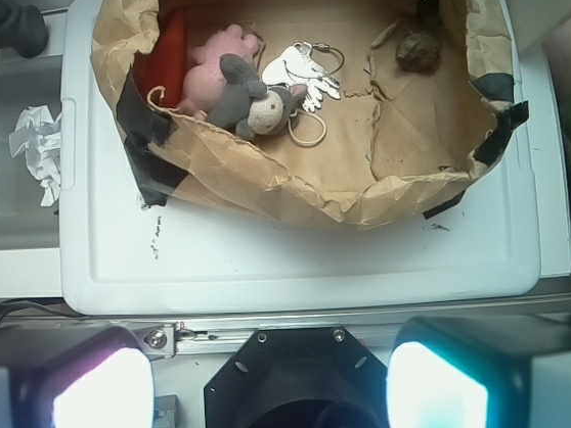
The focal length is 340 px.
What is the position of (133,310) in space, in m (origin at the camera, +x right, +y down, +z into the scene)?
(-0.128, 0.081, 0.271)

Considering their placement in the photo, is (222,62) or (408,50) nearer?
(222,62)

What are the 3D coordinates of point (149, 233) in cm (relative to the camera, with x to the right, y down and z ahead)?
(-11.5, 1.6, 27.9)

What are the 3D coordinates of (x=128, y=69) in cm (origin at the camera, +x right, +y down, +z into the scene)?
(-7.9, -7.3, 16.5)

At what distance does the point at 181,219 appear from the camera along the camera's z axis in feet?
0.923

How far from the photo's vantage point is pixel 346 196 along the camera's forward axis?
172mm

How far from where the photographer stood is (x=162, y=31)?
0.903ft

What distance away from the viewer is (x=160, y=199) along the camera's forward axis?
0.910ft

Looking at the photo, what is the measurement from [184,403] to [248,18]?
34.1 centimetres

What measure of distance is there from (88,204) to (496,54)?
1.038 ft

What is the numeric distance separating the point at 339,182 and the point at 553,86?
23.7 centimetres

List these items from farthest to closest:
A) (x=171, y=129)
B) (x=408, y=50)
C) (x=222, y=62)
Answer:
(x=408, y=50) → (x=222, y=62) → (x=171, y=129)

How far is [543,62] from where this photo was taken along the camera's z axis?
12.61 inches

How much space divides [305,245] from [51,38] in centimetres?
31.0

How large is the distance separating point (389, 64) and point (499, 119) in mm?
152

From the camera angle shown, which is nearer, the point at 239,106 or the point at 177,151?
the point at 177,151

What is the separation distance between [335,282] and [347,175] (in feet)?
0.302

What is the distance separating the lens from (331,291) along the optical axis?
0.928 ft

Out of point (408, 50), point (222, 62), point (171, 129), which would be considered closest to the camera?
point (171, 129)

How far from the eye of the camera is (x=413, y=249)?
0.291 meters

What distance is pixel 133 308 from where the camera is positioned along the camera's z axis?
27.1 cm

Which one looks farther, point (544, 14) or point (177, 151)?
point (544, 14)

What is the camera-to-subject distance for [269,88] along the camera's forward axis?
0.260 m
